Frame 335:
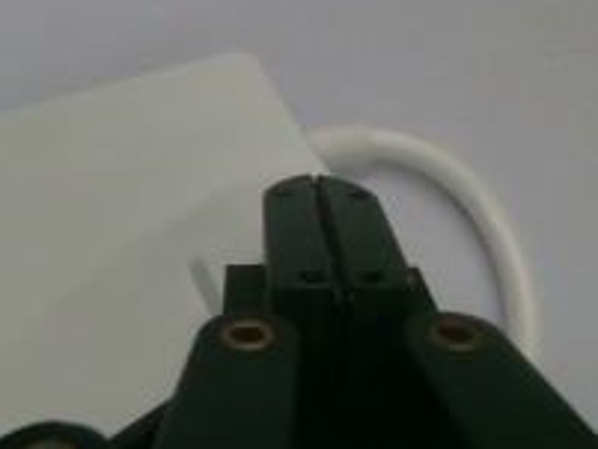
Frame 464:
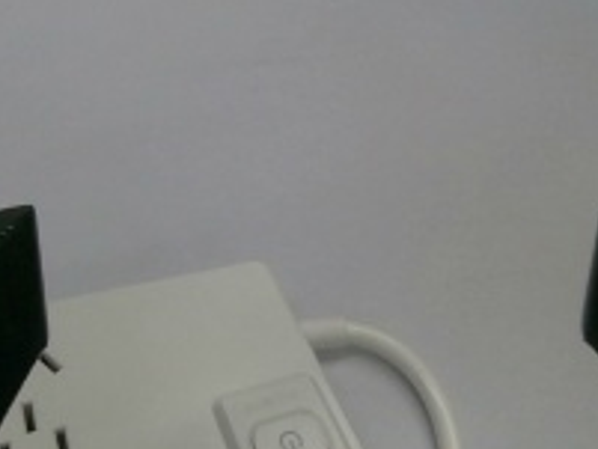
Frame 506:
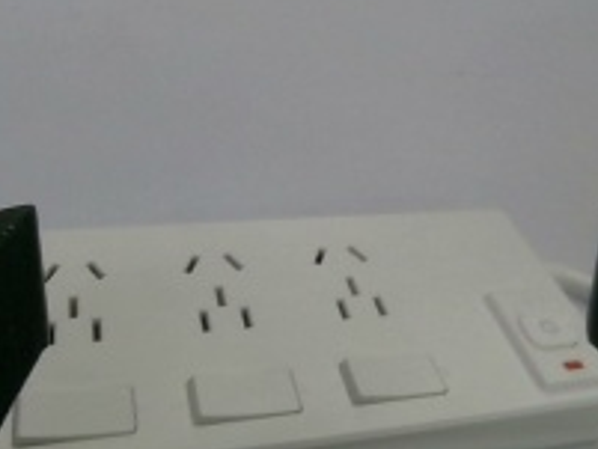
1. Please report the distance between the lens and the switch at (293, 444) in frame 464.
6.2 inches
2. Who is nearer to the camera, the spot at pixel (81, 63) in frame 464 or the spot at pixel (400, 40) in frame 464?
the spot at pixel (81, 63) in frame 464
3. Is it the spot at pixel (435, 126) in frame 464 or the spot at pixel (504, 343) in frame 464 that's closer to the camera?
the spot at pixel (504, 343) in frame 464
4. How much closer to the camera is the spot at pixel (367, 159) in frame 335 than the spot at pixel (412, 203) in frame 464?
4.7 inches
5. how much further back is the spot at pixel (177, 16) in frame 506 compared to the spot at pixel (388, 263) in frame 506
6.5 inches
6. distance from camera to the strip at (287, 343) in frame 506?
7.4 inches
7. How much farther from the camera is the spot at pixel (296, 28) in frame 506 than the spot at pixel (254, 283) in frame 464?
8.3 inches
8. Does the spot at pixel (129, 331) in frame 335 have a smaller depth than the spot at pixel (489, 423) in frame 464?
yes
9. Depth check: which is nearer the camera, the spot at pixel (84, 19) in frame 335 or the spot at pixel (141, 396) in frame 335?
the spot at pixel (141, 396) in frame 335
